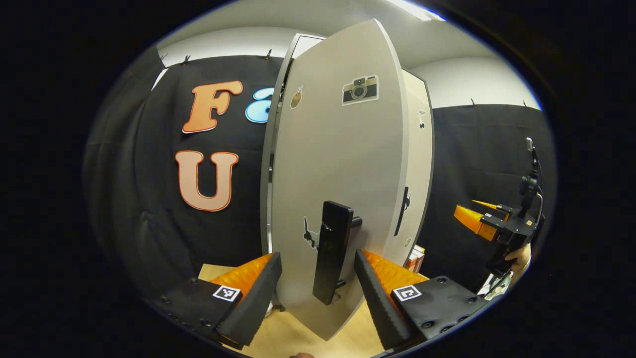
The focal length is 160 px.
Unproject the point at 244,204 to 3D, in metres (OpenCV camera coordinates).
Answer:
(-0.349, 0.124, 0.693)

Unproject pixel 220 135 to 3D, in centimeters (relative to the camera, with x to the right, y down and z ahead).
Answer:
(-43.2, -22.8, 58.7)

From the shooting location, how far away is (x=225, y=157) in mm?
614

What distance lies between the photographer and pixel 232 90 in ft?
1.842

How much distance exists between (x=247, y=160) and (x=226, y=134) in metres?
0.171

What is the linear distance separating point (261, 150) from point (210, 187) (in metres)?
0.308

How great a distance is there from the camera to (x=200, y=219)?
0.610 metres

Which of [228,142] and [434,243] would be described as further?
[434,243]

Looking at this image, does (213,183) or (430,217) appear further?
(430,217)

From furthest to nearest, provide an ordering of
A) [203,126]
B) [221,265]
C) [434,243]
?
[434,243]
[221,265]
[203,126]

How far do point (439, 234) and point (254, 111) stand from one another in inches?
61.93

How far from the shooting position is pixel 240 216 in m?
0.694

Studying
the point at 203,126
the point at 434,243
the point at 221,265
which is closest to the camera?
the point at 203,126

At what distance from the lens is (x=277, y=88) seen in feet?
0.929

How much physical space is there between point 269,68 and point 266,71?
3.0 cm

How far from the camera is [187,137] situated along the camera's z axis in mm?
512

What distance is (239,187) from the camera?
2.194ft

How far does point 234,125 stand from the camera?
60.2cm

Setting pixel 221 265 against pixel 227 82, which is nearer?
pixel 227 82

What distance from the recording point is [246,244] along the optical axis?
0.732 meters

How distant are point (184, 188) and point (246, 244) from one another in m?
0.459

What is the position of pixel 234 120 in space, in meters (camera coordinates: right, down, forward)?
(-0.374, -0.309, 0.598)

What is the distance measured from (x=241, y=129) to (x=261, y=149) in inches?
5.62
